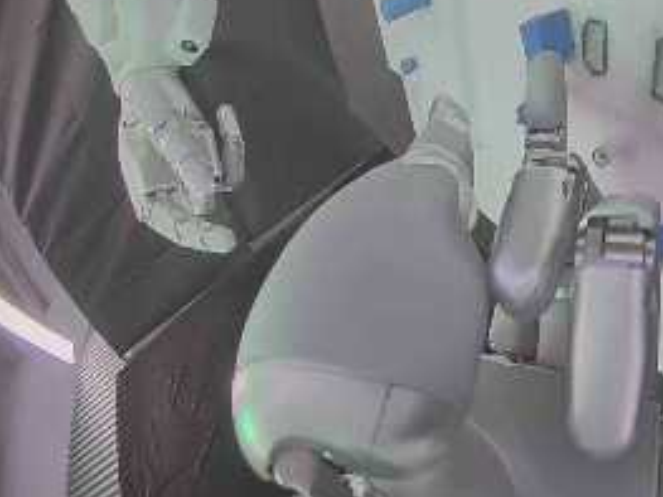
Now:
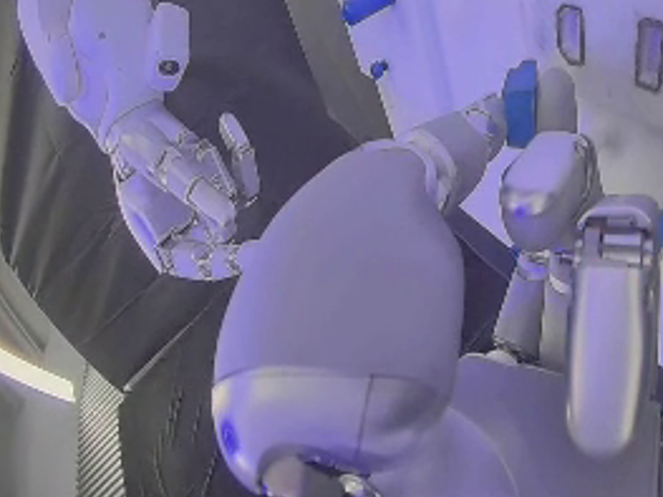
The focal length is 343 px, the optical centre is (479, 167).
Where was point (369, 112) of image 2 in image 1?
[392, 107]
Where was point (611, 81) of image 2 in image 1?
[629, 92]
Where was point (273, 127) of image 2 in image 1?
[293, 116]
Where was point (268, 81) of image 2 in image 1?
[291, 71]
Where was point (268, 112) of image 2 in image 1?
[289, 100]
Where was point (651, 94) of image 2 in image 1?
out of view
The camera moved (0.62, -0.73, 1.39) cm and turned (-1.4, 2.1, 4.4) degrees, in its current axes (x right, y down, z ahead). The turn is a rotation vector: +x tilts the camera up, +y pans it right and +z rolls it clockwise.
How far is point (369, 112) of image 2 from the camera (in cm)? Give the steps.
In image 1: (392, 107)
Lens distortion: too large to triangulate
Estimated depth ≈ 47.6 cm
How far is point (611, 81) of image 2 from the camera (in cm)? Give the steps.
In image 1: (629, 92)
Lens distortion: too large to triangulate
Estimated depth ≈ 14.0 cm
